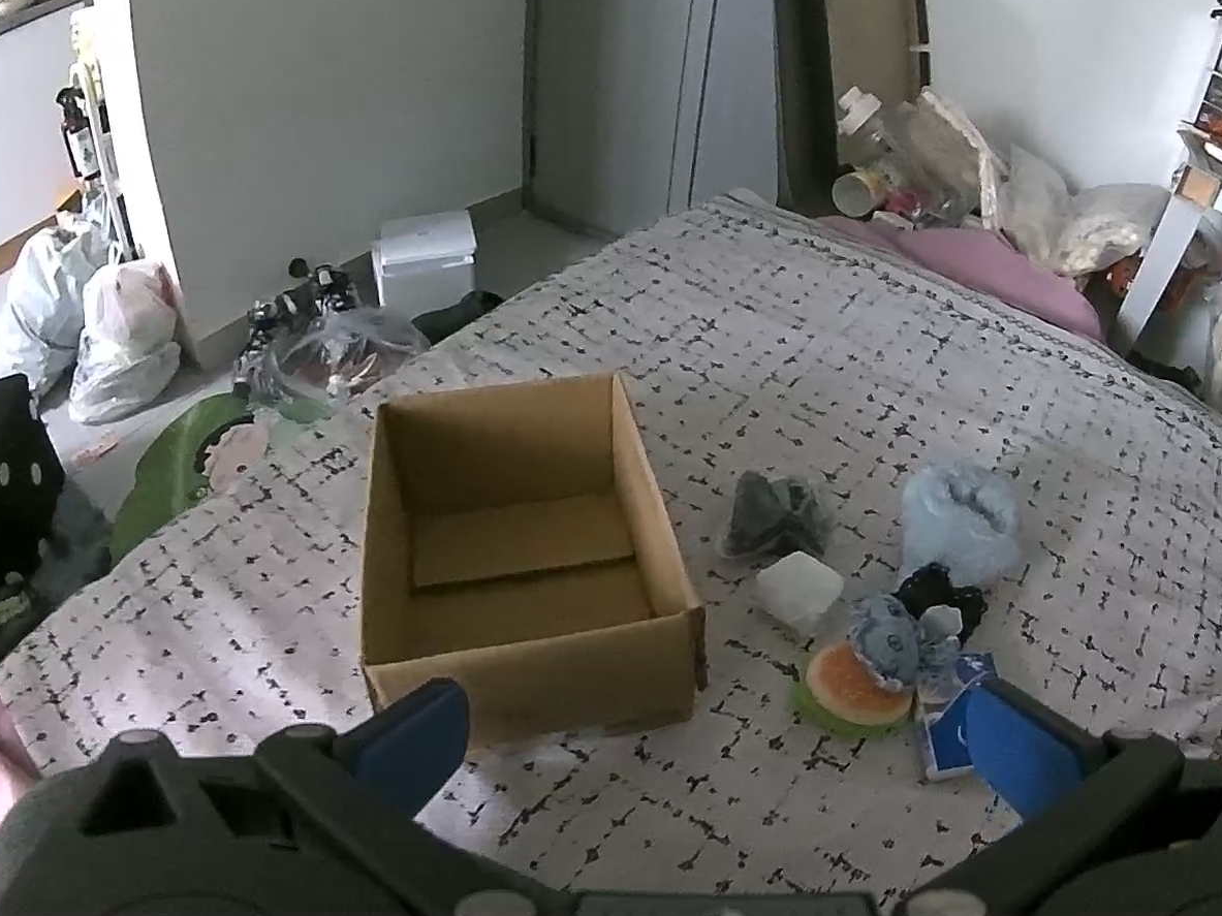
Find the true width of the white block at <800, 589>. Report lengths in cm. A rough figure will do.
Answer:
Looks like 4 cm.
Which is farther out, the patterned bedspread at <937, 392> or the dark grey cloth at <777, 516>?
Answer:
I'd go with the patterned bedspread.
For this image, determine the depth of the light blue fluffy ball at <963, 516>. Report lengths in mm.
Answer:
438 mm, roughly.
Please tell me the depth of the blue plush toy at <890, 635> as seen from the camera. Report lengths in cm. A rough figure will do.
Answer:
It's about 39 cm away.
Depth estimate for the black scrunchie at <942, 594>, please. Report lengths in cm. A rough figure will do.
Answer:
The depth is 43 cm.
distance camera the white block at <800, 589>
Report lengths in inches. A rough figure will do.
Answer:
I'd estimate 17 in.
